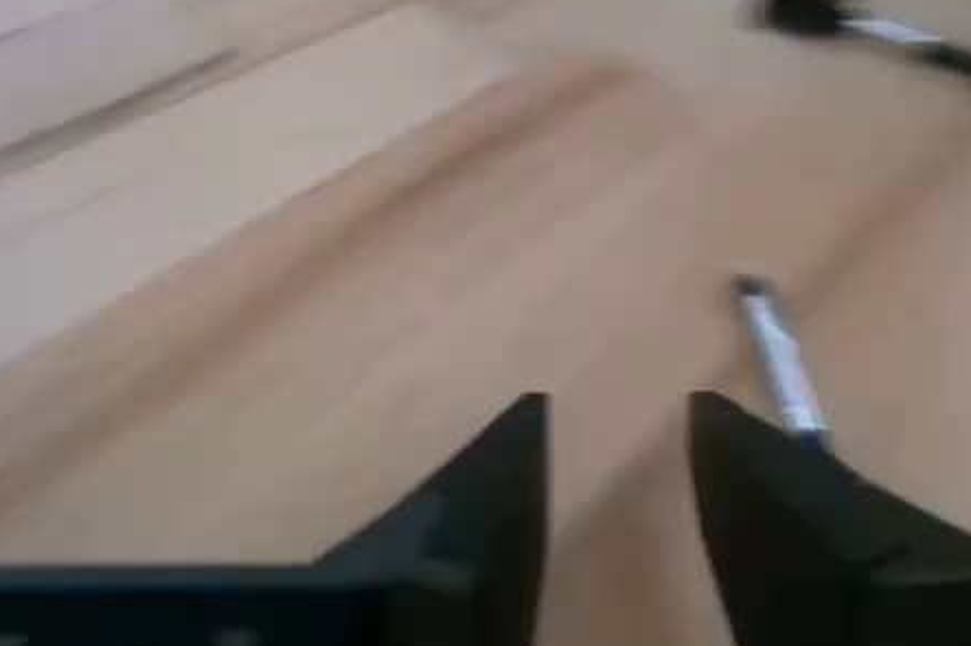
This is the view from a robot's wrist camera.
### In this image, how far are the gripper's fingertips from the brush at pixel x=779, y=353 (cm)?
about 5.6 cm

